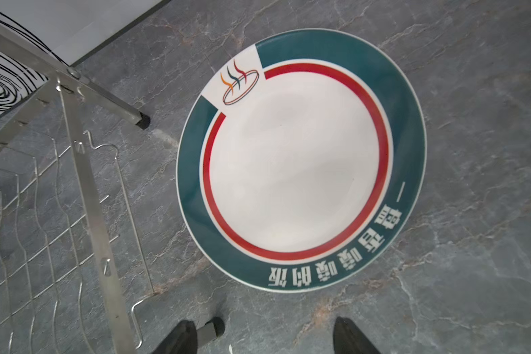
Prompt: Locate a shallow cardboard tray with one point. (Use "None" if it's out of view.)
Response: None

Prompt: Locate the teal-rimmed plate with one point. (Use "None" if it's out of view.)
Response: (297,164)

